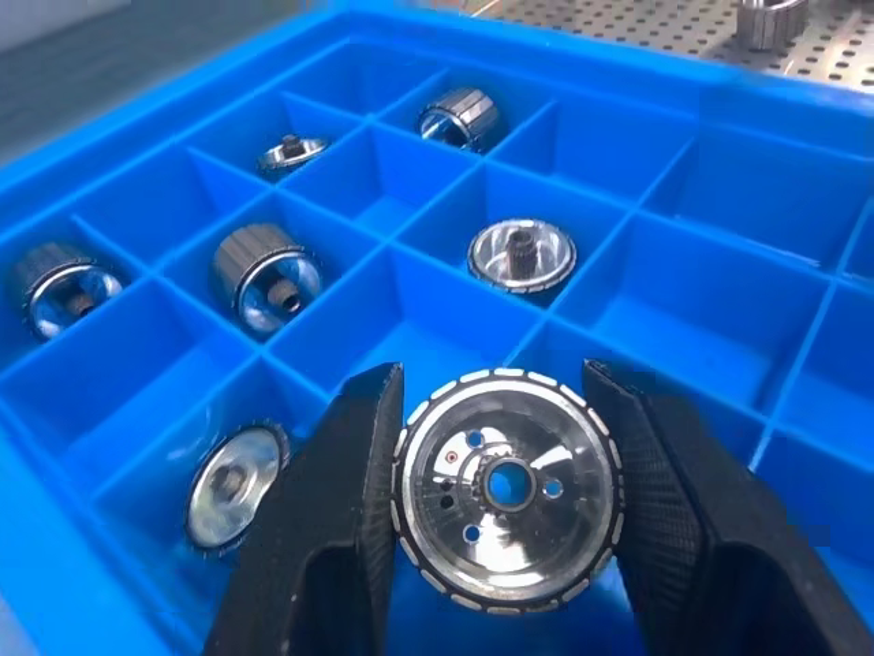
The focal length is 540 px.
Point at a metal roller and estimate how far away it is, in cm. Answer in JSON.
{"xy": [508, 499], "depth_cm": 8.8}
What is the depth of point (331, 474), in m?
0.073
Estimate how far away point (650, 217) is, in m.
0.160
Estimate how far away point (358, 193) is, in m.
0.222
